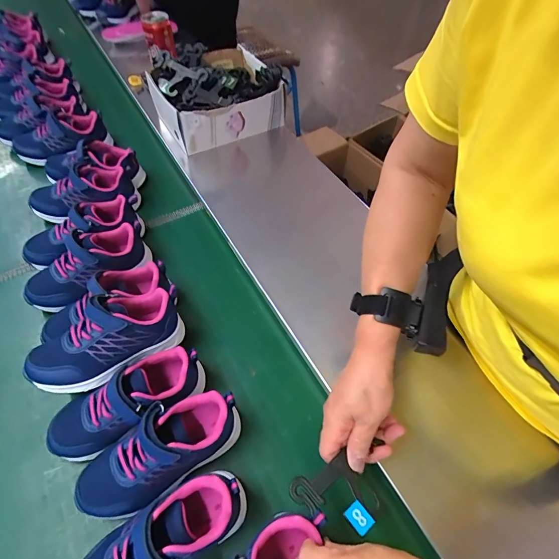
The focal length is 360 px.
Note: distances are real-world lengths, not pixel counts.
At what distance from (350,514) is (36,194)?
2.138ft

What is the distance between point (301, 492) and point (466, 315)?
0.845ft

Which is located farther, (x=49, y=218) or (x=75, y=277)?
(x=49, y=218)

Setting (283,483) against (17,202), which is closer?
(283,483)

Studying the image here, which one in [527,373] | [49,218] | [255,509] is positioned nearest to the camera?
[527,373]

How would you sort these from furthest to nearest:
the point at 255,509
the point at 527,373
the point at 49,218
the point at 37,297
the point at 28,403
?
the point at 49,218, the point at 37,297, the point at 28,403, the point at 255,509, the point at 527,373

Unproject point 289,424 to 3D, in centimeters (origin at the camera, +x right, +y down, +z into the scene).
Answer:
(1.2, 17.4, 42.7)

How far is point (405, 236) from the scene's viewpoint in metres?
0.361

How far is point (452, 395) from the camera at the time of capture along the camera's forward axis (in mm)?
460

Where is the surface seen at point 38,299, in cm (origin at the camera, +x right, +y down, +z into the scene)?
(-32.5, 2.7, 48.1)

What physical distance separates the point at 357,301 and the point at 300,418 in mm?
162

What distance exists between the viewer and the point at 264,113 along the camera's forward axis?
0.699 m

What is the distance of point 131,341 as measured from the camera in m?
0.408

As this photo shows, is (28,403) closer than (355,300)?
No

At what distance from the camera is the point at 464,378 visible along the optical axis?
45.3cm

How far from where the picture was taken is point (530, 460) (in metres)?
0.423

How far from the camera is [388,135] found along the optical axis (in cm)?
161.1

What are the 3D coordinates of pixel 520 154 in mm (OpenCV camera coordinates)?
(133, -69, 196)

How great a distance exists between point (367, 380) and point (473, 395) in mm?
198

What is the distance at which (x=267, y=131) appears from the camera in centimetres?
74.1

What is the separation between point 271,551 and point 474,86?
0.416m

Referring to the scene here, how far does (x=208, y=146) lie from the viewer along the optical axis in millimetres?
692

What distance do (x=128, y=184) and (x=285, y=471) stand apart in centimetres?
51.0
